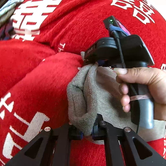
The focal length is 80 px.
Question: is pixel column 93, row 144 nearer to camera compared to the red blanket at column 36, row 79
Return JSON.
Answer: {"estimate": true}

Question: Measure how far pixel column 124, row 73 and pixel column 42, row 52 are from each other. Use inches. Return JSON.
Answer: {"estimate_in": 12.2}

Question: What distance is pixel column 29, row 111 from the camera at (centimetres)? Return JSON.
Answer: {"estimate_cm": 10.2}

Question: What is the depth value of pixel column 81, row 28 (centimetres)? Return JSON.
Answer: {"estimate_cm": 26.1}

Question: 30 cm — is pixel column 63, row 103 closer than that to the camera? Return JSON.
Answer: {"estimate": true}

